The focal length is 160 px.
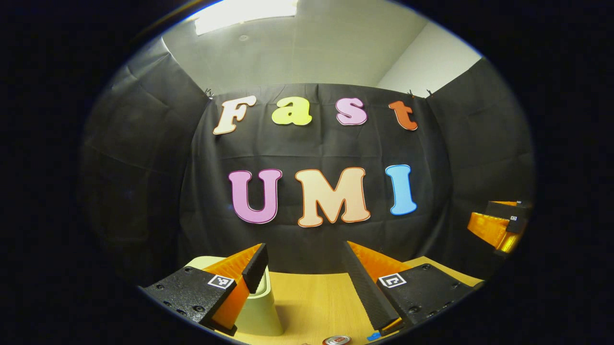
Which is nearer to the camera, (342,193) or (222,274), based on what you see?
(222,274)

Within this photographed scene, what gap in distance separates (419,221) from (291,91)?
113.3 centimetres

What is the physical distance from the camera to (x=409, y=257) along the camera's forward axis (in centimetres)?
55.4

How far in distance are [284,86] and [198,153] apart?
0.739 metres

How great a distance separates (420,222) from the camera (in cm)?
58.6

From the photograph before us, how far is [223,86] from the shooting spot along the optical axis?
1651mm

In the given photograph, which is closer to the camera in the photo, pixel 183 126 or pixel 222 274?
pixel 222 274

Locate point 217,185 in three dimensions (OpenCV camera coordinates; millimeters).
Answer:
(-483, 61, 733)

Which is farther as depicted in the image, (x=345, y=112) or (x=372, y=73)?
(x=372, y=73)

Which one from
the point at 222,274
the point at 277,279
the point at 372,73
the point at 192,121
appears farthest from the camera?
the point at 372,73

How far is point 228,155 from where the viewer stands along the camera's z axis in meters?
0.750

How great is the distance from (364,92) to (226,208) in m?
1.124

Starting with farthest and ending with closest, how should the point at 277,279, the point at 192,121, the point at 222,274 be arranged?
1. the point at 192,121
2. the point at 277,279
3. the point at 222,274

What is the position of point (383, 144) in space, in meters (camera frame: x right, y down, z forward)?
(0.400, -0.183, 0.712)

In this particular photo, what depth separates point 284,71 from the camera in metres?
1.643

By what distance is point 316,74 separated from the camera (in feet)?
5.783

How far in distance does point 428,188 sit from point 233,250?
1103 millimetres

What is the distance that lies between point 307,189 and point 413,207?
1.799ft

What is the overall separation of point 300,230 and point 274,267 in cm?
28.9

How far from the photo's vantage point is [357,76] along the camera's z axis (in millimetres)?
1770

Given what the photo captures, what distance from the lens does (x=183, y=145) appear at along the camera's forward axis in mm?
675

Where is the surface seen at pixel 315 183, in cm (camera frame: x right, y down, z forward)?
(4.3, 4.3, 69.6)

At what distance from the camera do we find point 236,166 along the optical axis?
0.738m
